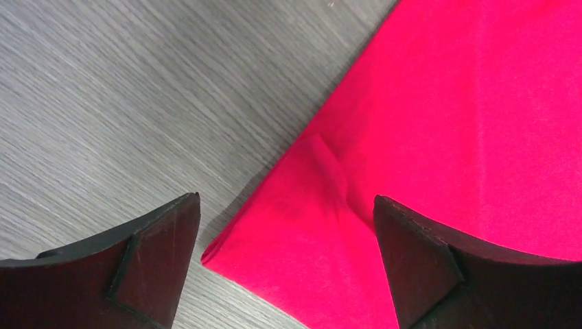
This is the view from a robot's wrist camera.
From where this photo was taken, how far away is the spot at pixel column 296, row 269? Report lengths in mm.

approx. 200 millimeters

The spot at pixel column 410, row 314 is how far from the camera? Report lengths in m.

approx. 0.105 meters

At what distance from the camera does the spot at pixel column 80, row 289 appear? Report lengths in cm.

approx. 6.6 centimeters

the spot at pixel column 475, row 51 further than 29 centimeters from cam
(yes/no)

no

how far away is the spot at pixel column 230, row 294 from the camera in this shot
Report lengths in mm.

approx. 202 millimeters

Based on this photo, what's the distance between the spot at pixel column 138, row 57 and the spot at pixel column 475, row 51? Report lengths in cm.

approx. 18.9 centimeters

